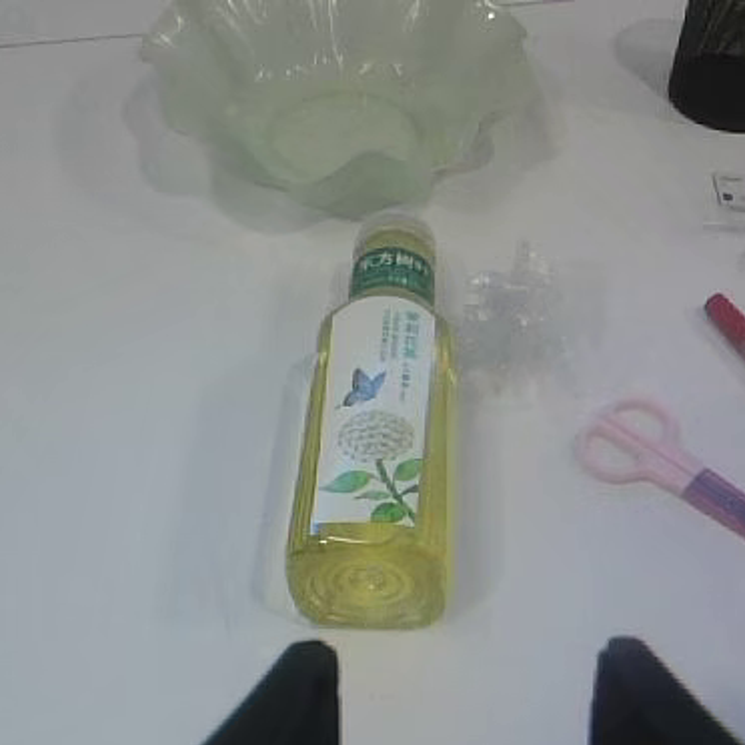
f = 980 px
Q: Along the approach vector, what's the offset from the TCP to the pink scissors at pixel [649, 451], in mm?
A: The pink scissors at pixel [649, 451]: 322 mm.
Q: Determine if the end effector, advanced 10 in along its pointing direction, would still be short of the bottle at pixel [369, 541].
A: No
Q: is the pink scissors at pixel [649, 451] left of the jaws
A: No
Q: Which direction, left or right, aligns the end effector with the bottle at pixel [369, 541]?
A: Left!
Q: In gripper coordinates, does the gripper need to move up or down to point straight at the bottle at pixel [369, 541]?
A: It's down.
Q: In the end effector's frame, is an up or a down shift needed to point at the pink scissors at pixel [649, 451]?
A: You'd move down.
